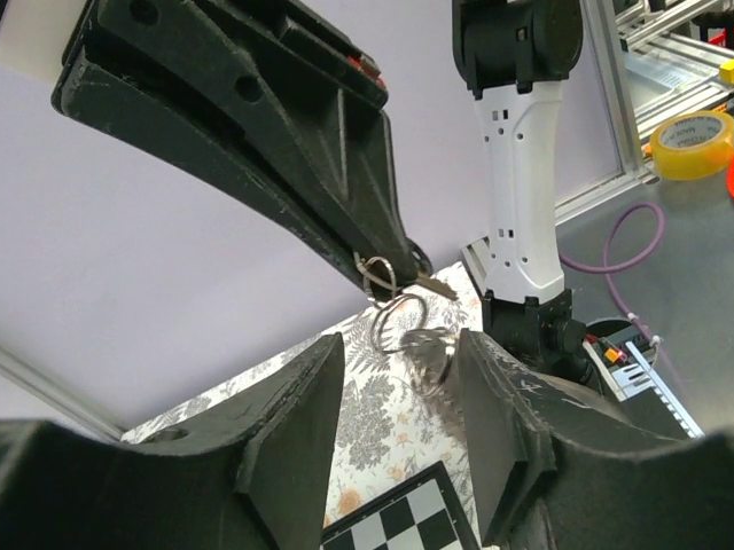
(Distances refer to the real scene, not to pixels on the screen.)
Straight-line distance, pixel (x=360, y=317) to pixel (x=704, y=162): 56.0 centimetres.
Straight-line distance, pixel (x=170, y=274) to pixel (x=139, y=359): 18.9 centimetres.
Straight-line distance, pixel (x=10, y=127) to pixel (x=701, y=384): 85.3 centimetres.
The distance between the lens and pixel (x=360, y=317) is 83.0 centimetres.
Pixel (x=10, y=127) is at a depth of 65.0 centimetres.
Seen from the camera, pixel (x=704, y=162) lies at a depth of 64.4 centimetres.
The z-distance from the camera to pixel (x=139, y=359) is 87.5 centimetres.
The distance from the camera to pixel (x=249, y=229) is 76.3 centimetres.
